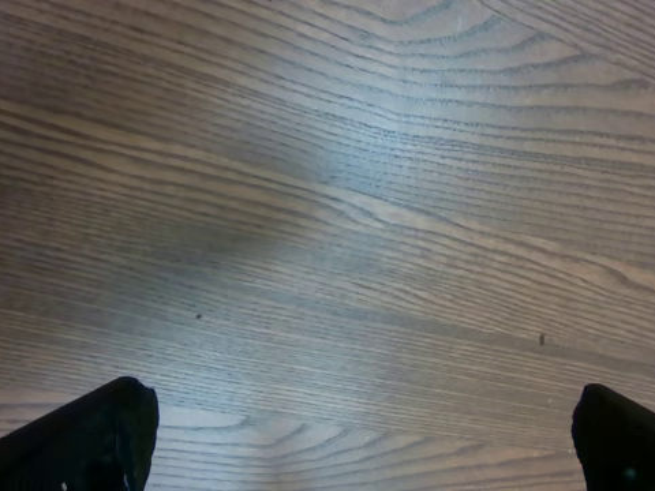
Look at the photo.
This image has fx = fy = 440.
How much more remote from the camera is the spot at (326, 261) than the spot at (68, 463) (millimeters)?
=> 201
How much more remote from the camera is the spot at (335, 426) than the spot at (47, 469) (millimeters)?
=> 241
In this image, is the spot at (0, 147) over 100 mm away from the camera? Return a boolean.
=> true
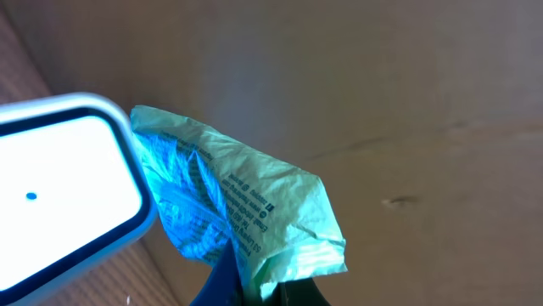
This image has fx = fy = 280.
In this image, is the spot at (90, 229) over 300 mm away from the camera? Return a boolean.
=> false
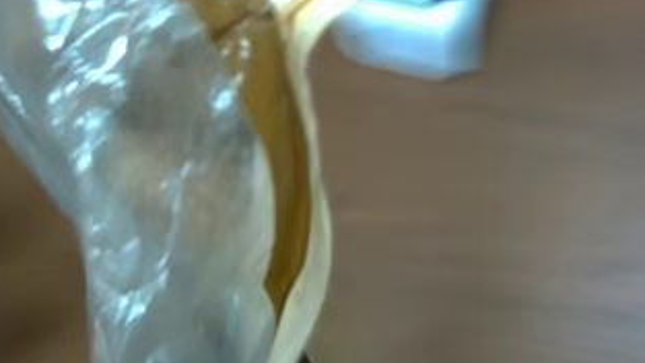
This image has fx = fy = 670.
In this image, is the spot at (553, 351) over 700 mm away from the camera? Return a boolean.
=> false
